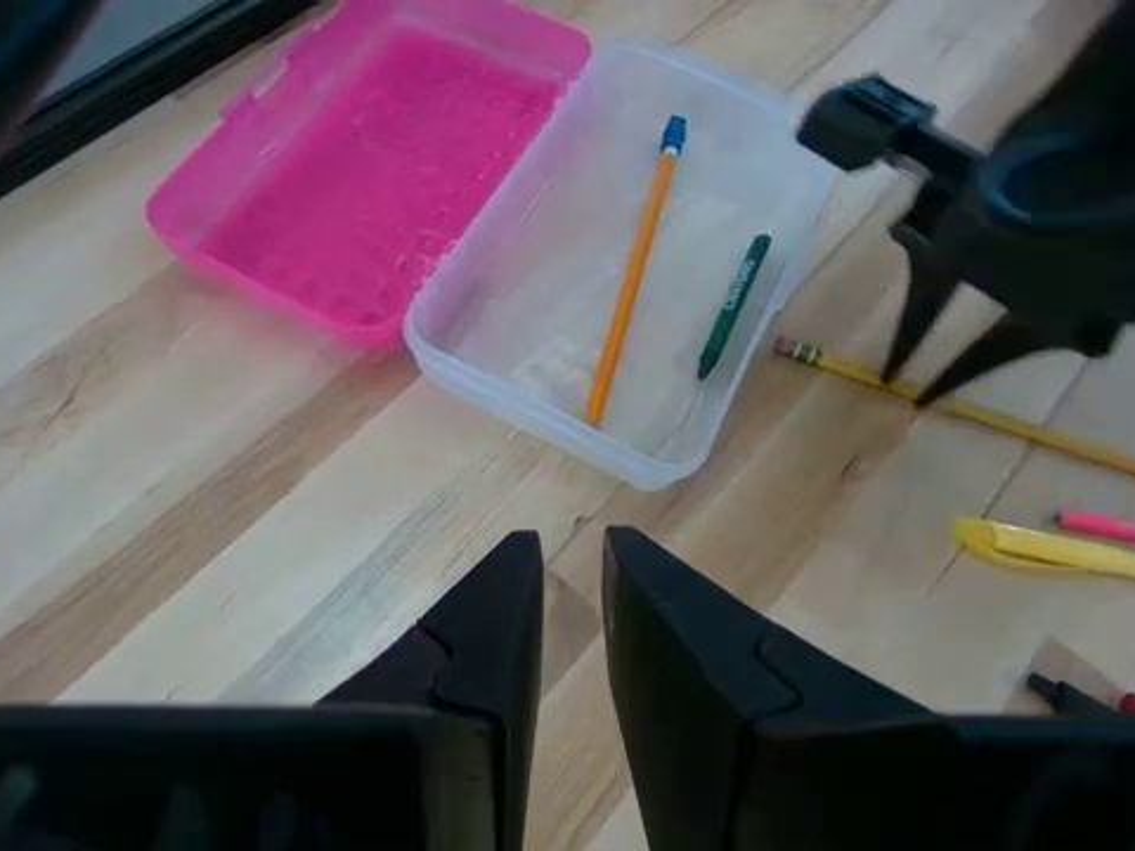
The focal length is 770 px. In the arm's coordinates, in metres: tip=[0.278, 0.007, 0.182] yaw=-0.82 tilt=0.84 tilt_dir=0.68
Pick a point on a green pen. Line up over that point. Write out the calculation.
Green pen: at (736, 310)
Going straight down, the gripper lands at: (493, 731)
Error right in the image ≈ 0.110 m
Error up in the image ≈ 0.182 m
Image right, in the arm's axes = (cos(yaw), sin(yaw)) = (cos(-0.82), sin(-0.82)) = (0.682, -0.731)
Image up, in the arm's axes = (-sin(yaw), cos(yaw)) = (0.731, 0.682)
Move = error right × image right + error up × image up = 0.110 × (0.682, -0.731) + 0.182 × (0.731, 0.682) = (0.208, 0.044) m
Target = tip + move = (0.278, 0.007) + (0.208, 0.044) = (0.486, 0.051) m
Length of the move = √(0.208² + 0.044²) = 0.213 m
Lined up before moving (within 0.02 m)? 0.213 ≥ 0.02, so no
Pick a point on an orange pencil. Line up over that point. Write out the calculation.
Orange pencil: at (632, 284)
Going straight down, the gripper lands at: (493, 731)
Error right in the image ≈ 0.063 m
Error up in the image ≈ 0.196 m
Image right, in the arm's axes = (cos(yaw), sin(yaw)) = (cos(-0.82), sin(-0.82)) = (0.682, -0.731)
Image up, in the arm's axes = (-sin(yaw), cos(yaw)) = (0.731, 0.682)
Move = error right × image right + error up × image up = 0.063 × (0.682, -0.731) + 0.196 × (0.731, 0.682) = (0.186, 0.088) m
Target = tip + move = (0.278, 0.007) + (0.186, 0.088) = (0.464, 0.095) m
Length of the move = √(0.186² + 0.088²) = 0.206 m
Lined up before moving (within 0.02 m)? 0.206 ≥ 0.02, so no
